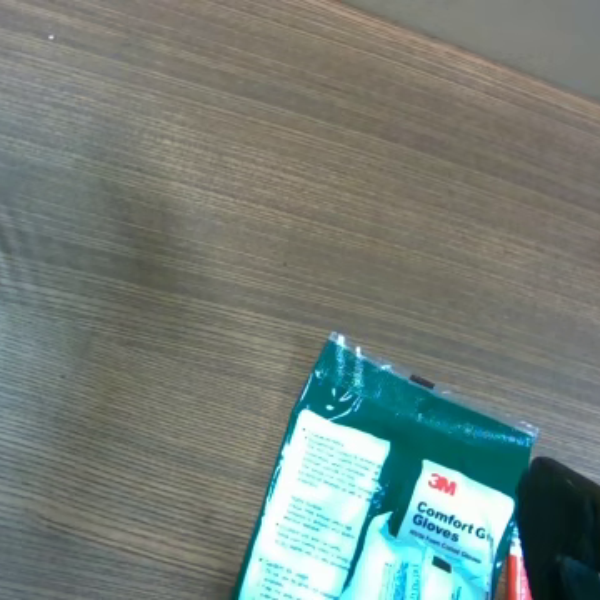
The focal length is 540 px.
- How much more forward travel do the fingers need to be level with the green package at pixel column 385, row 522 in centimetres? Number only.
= 13.1
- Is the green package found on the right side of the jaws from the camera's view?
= yes
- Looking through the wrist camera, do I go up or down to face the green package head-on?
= down
